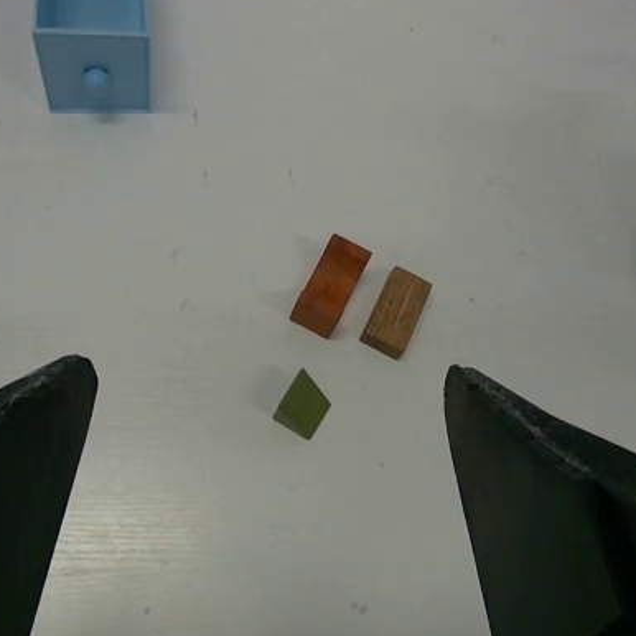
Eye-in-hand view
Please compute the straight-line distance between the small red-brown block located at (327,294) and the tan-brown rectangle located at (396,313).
Approximately 5 cm
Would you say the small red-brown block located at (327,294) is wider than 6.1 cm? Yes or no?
No
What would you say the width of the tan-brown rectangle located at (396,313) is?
Approximately 3 cm
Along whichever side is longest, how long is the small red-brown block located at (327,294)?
Approximately 6 cm
